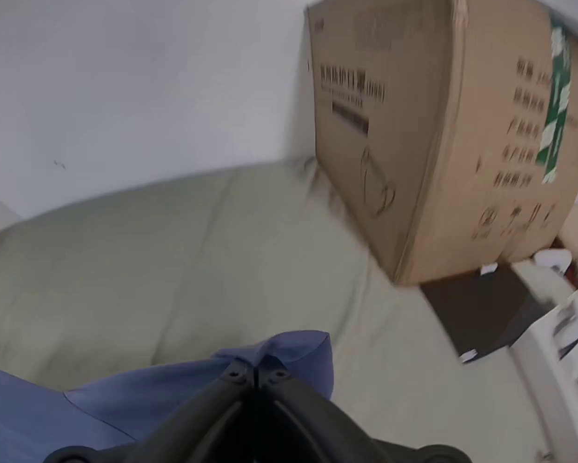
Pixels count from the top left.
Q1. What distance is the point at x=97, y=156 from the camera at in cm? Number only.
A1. 73.1

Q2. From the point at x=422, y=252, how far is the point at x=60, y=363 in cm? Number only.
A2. 64.5

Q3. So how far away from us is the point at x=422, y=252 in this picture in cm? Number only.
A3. 39.3

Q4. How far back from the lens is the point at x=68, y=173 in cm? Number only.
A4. 72.7

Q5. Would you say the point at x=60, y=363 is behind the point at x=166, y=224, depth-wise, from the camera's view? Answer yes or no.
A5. no

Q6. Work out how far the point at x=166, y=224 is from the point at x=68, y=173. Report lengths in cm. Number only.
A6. 55.0

